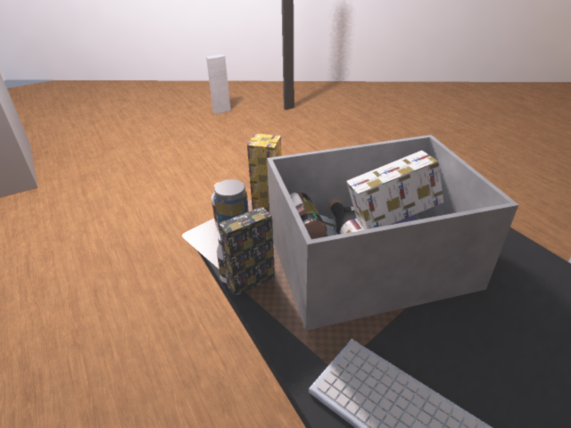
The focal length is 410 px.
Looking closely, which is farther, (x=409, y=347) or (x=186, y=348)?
(x=186, y=348)

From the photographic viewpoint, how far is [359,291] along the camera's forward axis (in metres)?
0.775

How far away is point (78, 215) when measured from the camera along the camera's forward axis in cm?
248.9

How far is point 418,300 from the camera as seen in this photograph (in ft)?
2.759

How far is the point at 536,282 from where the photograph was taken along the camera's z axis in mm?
895

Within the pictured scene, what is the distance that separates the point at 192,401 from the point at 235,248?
992 millimetres

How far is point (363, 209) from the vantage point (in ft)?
2.592

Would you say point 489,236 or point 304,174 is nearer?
point 489,236

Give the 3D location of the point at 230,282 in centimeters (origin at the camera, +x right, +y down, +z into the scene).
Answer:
(-11.5, 14.3, 86.9)

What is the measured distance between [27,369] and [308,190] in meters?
1.447

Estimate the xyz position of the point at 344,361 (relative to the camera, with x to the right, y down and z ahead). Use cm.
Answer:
(10.4, 25.9, 72.8)

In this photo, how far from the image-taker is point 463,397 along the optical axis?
2.262ft

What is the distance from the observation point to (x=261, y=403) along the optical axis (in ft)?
4.998

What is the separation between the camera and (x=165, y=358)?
168.2 centimetres

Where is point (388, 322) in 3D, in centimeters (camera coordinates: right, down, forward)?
(20.3, 21.3, 81.6)

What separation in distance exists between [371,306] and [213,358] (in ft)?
3.480

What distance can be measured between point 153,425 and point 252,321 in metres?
0.926

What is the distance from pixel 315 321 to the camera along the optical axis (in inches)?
31.28

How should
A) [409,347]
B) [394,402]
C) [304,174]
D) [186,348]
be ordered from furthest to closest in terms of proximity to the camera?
[186,348]
[304,174]
[409,347]
[394,402]

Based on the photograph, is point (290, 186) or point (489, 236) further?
point (290, 186)

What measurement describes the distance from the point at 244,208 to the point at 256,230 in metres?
0.155

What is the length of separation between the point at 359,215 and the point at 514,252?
42.1 centimetres

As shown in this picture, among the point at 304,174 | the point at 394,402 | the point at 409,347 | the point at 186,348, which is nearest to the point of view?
the point at 394,402
